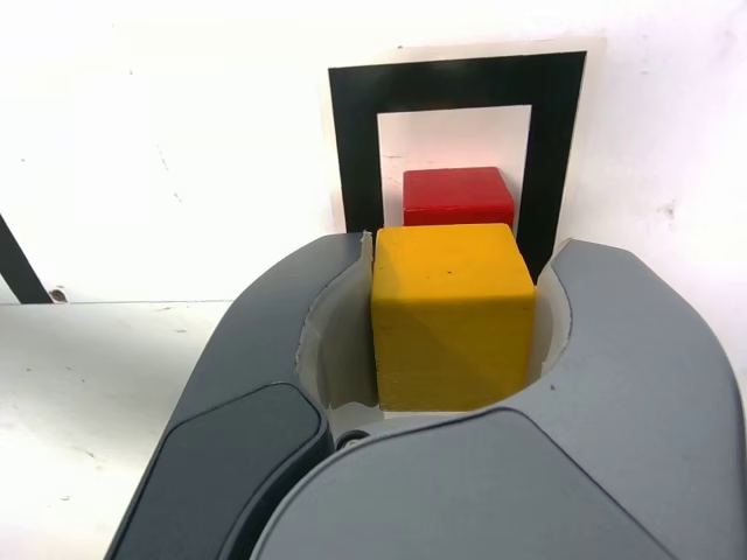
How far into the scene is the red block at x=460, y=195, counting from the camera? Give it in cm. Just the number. 17.2
